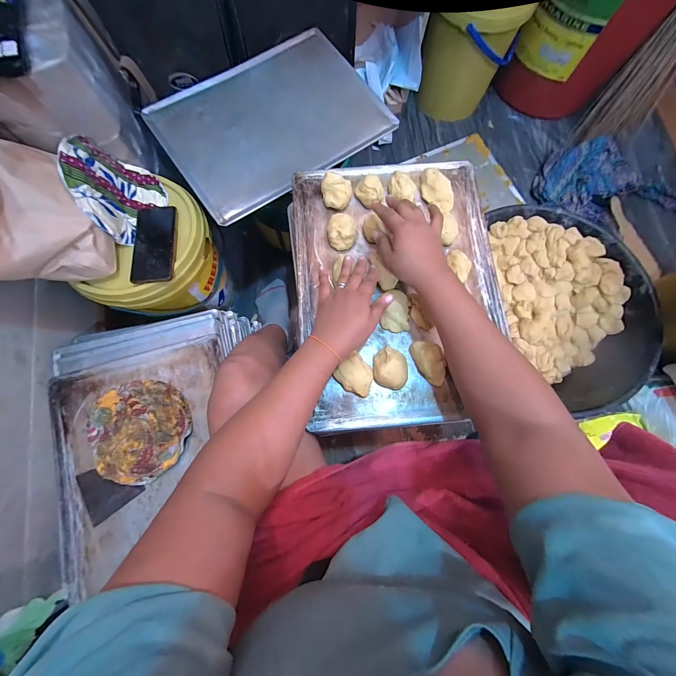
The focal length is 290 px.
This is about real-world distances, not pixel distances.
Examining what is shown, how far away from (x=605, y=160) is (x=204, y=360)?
1409mm

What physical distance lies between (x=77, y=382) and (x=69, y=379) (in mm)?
17

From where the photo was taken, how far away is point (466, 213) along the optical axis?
508 millimetres

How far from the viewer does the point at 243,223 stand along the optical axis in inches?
34.36

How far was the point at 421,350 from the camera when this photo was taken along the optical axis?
43.2 cm

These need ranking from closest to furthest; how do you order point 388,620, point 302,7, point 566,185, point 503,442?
point 388,620 → point 503,442 → point 302,7 → point 566,185

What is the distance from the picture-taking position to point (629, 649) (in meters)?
0.153

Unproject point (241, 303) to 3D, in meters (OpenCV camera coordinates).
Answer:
(-0.300, -0.106, 0.890)

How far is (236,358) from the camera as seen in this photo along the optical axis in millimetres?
421

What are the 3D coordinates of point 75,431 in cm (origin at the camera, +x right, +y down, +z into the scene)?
(-50.4, 18.0, 55.2)

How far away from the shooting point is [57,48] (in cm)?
43.3

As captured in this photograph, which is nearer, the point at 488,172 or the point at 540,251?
the point at 540,251

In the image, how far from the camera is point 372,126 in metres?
0.648

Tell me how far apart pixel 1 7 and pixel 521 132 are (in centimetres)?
136.5

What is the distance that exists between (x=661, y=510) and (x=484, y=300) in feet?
1.081

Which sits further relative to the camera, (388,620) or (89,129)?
(89,129)

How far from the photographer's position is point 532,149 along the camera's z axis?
1041 mm

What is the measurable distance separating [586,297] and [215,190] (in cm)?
95.5

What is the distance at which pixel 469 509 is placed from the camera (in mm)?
462

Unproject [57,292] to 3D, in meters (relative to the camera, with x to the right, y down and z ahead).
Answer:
(-0.628, -0.102, 0.644)

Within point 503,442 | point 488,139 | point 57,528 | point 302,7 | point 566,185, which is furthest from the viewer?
point 488,139

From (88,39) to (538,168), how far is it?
1.241 meters
